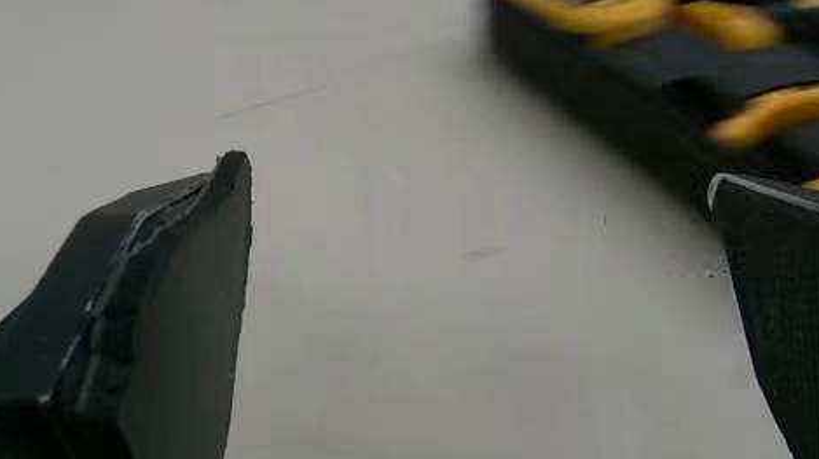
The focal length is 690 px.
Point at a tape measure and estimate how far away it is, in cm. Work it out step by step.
Position in the image: (606, 4)
Endpoints: (521, 5), (674, 5)
Span in the image = 674 − 521 = 153 px
Physical span ≈ 6.0 cm
Distance from the camera = focal length × physical span / span in the image = 690 × 6.0 / 153 = 27.1 cm
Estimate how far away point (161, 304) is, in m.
0.06
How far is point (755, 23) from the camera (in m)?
0.26
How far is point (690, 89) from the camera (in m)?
0.23
